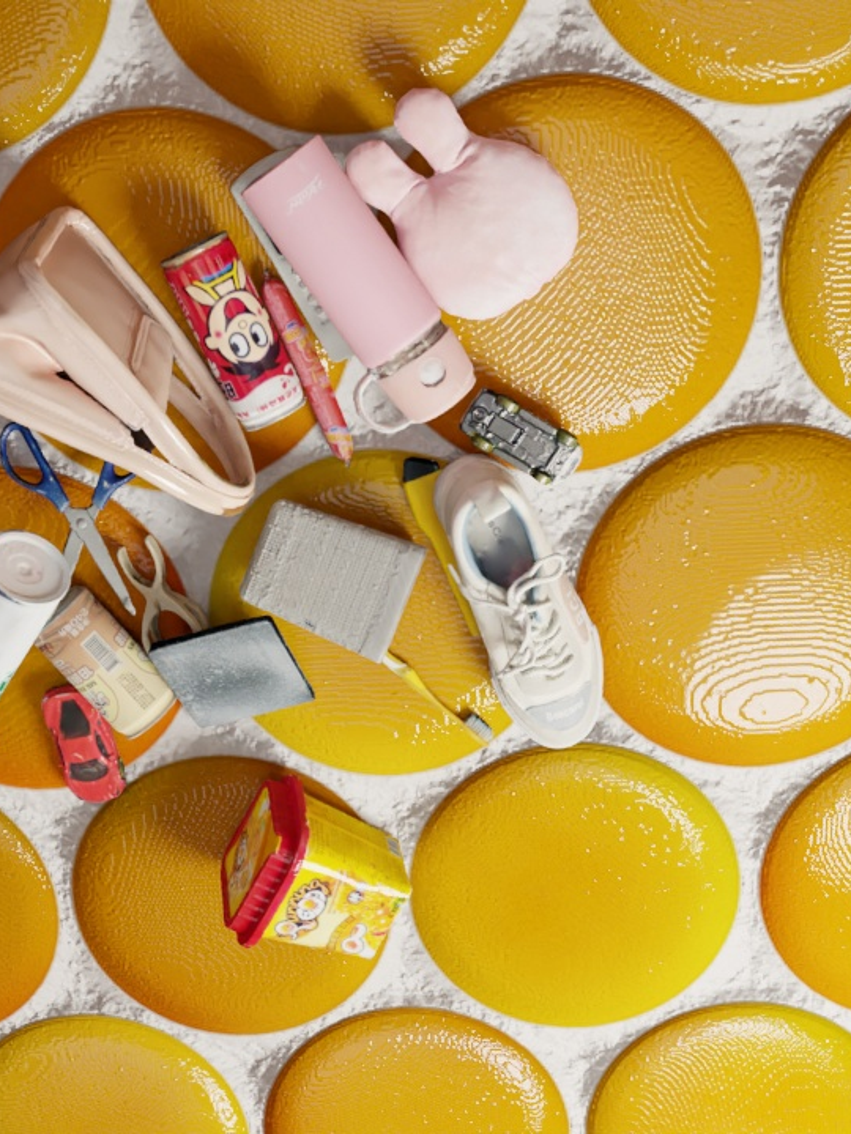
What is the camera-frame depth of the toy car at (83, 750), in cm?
116.0
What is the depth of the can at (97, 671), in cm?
111.7
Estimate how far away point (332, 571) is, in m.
1.011
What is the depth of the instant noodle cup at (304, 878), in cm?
114.8
